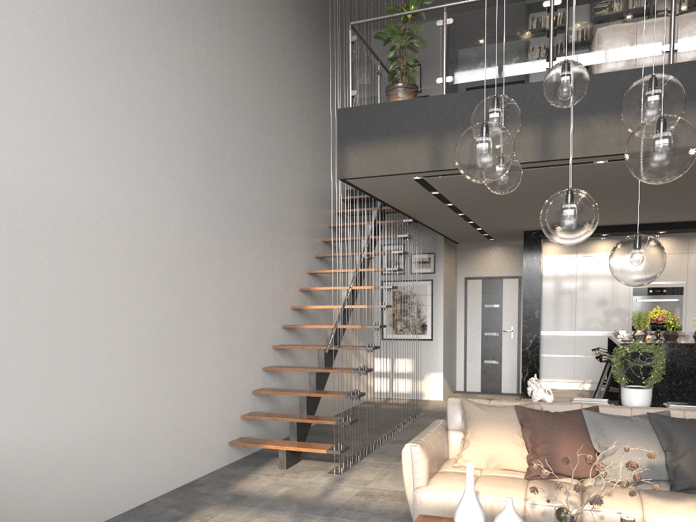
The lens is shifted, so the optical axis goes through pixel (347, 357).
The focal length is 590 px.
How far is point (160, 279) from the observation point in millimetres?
4821

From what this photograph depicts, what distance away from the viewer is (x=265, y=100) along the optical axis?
638 cm

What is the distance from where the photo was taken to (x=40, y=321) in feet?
12.3

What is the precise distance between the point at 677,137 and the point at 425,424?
5941 millimetres

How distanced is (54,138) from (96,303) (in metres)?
1.09

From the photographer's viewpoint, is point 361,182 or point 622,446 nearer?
point 622,446

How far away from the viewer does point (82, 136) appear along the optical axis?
403cm

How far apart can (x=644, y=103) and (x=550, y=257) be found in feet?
23.2

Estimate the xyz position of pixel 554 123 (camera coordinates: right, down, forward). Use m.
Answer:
(1.59, -1.80, 4.57)

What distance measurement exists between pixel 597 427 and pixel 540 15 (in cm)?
319

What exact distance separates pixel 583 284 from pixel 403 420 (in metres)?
3.53

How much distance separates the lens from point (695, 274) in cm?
844

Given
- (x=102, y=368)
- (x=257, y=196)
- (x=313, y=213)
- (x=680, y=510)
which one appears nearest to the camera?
(x=680, y=510)

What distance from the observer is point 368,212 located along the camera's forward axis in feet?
27.2

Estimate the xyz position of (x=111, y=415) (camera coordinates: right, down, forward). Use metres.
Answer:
(-1.72, 0.42, 4.34)

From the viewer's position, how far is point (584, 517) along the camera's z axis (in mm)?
3502

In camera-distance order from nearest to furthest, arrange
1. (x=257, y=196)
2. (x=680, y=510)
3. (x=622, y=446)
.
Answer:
(x=680, y=510) < (x=622, y=446) < (x=257, y=196)

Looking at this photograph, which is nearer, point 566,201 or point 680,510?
point 566,201

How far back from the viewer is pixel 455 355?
10665 millimetres

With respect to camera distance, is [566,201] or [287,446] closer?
[566,201]

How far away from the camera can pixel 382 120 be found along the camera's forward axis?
504 cm

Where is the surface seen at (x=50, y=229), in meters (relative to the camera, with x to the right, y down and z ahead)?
(-1.90, -0.82, 3.80)

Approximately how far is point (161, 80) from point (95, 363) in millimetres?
2359
